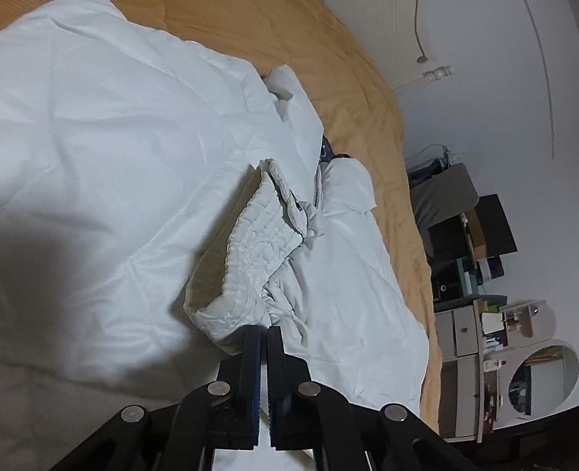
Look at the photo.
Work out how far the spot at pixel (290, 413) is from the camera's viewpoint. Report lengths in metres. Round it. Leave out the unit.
0.07

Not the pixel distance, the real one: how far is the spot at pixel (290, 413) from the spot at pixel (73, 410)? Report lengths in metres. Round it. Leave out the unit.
0.10

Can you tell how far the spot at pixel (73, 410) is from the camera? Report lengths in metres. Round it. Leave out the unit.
0.08

